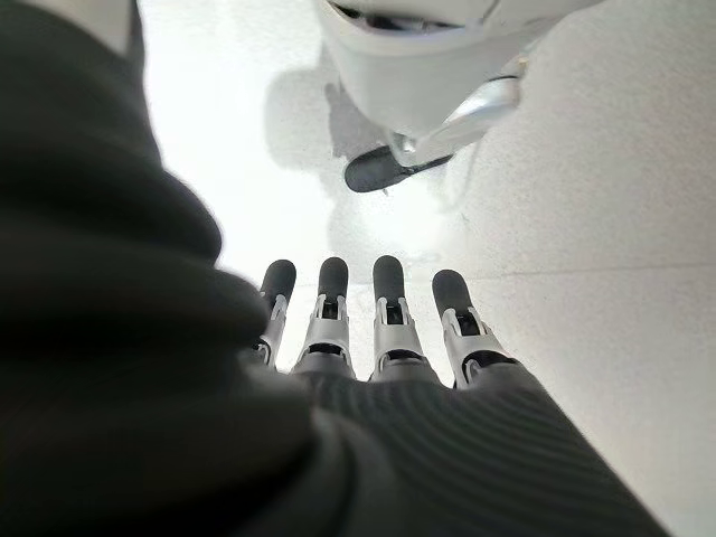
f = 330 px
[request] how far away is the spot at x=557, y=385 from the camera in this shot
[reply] 0.58 metres
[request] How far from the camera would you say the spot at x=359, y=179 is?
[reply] 0.55 metres
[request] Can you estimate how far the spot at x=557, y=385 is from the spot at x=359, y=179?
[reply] 0.50 metres
